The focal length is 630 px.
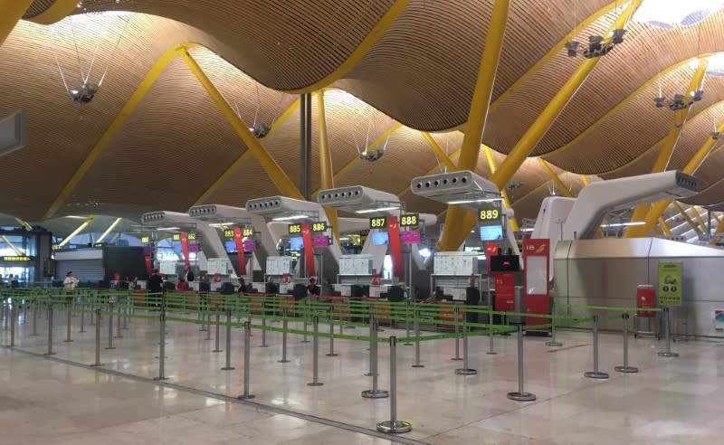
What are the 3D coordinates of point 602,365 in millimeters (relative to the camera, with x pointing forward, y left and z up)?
(10461, -3981, -2377)

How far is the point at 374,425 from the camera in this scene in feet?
20.9

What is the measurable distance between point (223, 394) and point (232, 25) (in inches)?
595

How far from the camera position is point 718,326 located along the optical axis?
47.8 ft

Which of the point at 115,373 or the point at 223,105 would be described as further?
the point at 223,105

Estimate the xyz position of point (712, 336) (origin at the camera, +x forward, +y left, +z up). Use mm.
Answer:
(14742, -8188, -2673)

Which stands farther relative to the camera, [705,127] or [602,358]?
[705,127]

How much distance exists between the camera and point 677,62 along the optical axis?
2911 centimetres

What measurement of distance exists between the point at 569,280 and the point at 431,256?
8.19m

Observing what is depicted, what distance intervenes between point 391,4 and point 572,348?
37.1ft

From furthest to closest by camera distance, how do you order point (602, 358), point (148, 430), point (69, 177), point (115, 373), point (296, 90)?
point (69, 177) > point (296, 90) > point (602, 358) > point (115, 373) > point (148, 430)

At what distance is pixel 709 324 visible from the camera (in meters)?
14.9

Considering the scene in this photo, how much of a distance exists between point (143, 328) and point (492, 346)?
986cm

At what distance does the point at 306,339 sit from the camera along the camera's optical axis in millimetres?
14695

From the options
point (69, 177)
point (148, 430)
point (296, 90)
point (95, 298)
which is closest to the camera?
point (148, 430)

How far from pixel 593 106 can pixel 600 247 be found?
16.5m

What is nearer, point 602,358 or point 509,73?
point 602,358

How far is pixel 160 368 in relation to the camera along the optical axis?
904cm

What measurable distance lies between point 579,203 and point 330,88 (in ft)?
57.2

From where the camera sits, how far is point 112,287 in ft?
102

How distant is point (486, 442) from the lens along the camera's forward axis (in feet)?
18.6

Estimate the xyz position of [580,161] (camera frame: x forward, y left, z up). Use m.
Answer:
(40.44, -14.00, 3.91)

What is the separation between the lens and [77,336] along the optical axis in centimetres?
1506
